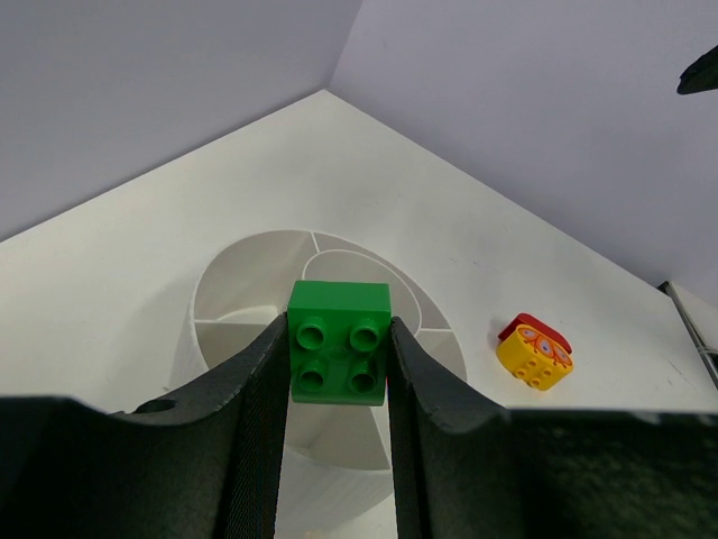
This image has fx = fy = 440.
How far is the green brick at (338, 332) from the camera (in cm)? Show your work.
Physical span ≈ 3.9 cm
Edges: (336, 405), (340, 282)
Span in pixels = √((340 − 336)² + (405 − 282)²) = 123 px
Depth = focal length × physical span / span in pixels = 440 × 3.9 / 123 = 14.0 cm
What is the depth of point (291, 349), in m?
0.136
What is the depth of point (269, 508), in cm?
10.7
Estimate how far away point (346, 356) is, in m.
0.136
